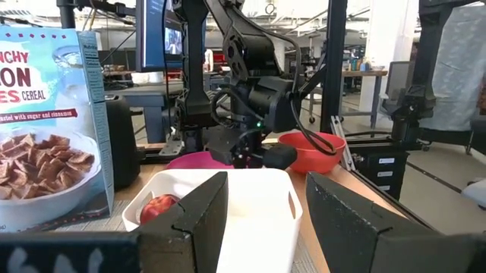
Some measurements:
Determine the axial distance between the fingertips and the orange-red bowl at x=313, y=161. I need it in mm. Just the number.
360

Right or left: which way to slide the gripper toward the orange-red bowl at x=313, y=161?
right

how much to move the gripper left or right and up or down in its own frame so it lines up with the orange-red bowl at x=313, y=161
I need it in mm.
right by 127 / down by 161

